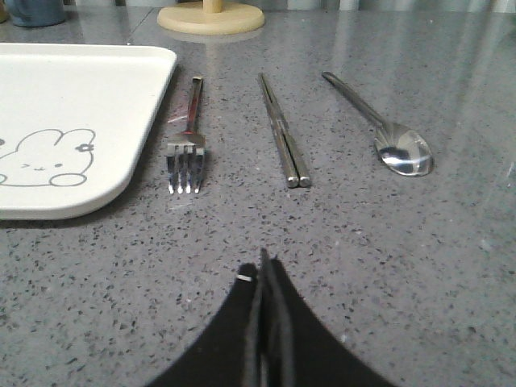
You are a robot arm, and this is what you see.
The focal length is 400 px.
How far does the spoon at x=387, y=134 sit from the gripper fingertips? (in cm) 20.4
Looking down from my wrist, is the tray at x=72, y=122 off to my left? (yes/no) yes
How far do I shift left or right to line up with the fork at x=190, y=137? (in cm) left 4.5
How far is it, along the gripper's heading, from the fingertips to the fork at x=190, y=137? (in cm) 14.9
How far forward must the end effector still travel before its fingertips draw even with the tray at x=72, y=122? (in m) 0.195
